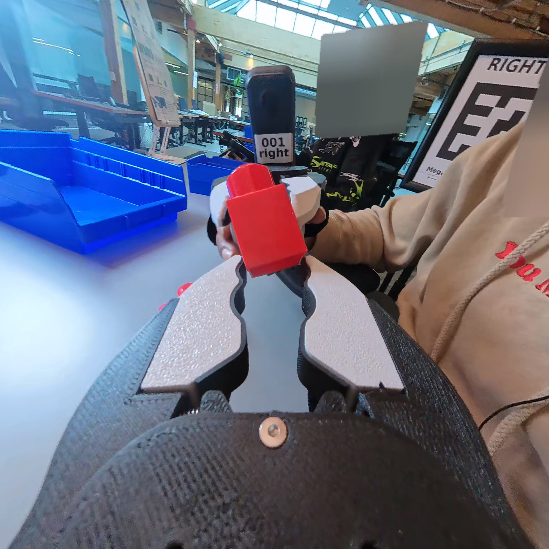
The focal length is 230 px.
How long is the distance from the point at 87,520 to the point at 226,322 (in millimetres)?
52

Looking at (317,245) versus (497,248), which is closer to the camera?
(497,248)

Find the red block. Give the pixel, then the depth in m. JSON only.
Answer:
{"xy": [266, 226], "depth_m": 0.113}

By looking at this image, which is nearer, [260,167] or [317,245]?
[260,167]

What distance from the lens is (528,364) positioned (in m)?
0.168

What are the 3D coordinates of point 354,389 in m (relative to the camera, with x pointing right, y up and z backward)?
(0.022, -0.031, -0.063)

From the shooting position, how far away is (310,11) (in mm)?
4801

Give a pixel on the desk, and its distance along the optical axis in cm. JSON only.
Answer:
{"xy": [74, 312], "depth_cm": 23.7}

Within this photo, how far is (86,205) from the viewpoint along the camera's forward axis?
441mm

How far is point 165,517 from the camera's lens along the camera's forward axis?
0.127 ft

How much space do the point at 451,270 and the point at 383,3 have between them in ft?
18.569

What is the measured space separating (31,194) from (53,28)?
6.569 m

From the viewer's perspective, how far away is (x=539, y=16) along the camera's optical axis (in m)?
3.538

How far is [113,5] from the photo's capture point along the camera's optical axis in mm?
3617

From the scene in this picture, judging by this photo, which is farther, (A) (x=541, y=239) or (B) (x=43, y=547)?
(A) (x=541, y=239)

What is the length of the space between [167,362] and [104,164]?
0.569 metres

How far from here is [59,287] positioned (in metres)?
0.260

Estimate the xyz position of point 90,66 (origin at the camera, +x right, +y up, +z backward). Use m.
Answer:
(-3.502, 3.971, -4.391)

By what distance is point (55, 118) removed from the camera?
3.144 metres
